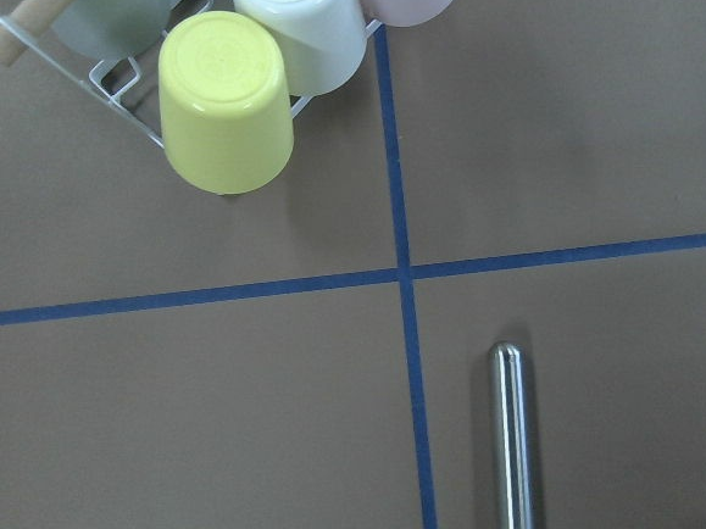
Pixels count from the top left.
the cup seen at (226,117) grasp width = 6.2 centimetres
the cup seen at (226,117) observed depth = 26.5 centimetres
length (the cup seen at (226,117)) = 9.8 centimetres
